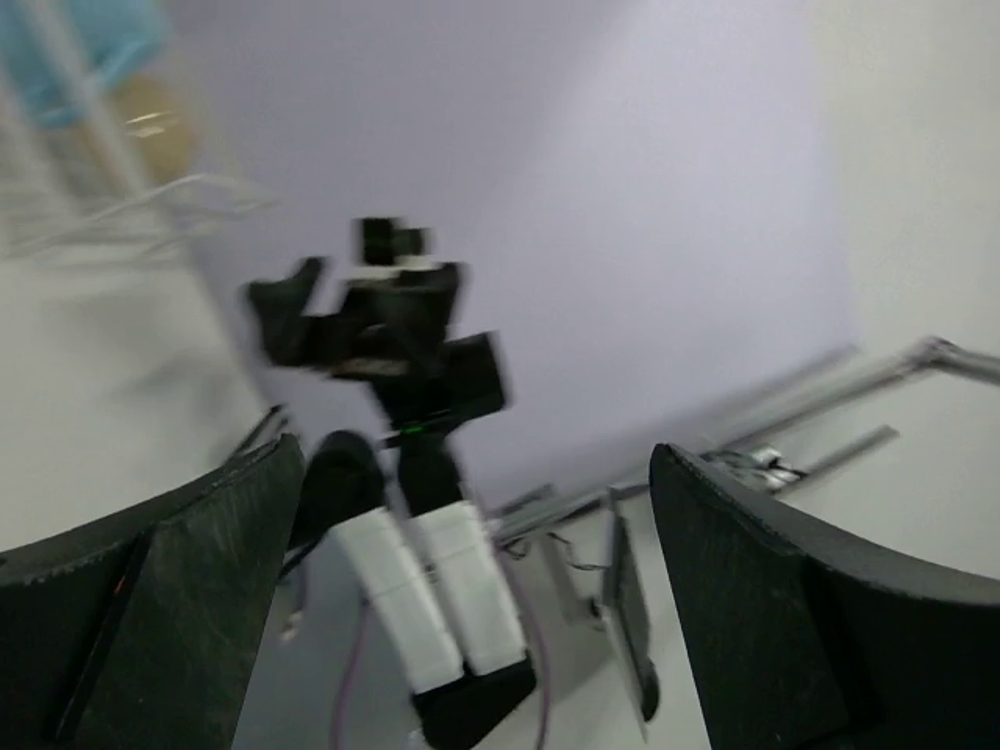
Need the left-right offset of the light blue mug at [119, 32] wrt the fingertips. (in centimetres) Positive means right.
-25.5
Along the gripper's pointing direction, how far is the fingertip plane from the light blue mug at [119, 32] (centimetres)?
35.6
